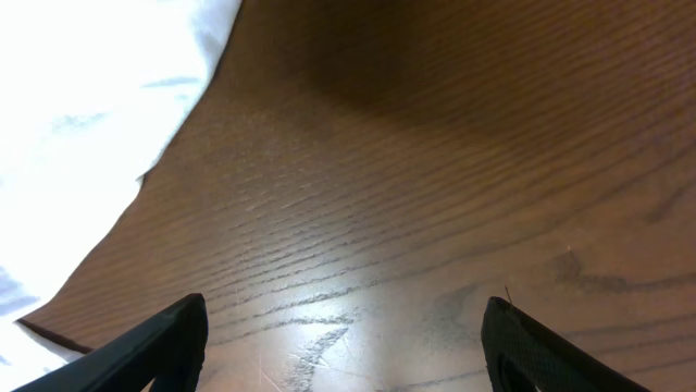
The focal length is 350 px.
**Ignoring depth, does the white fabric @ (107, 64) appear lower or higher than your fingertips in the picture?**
higher

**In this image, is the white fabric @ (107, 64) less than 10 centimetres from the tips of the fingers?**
no

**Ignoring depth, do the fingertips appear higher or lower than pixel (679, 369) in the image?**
higher

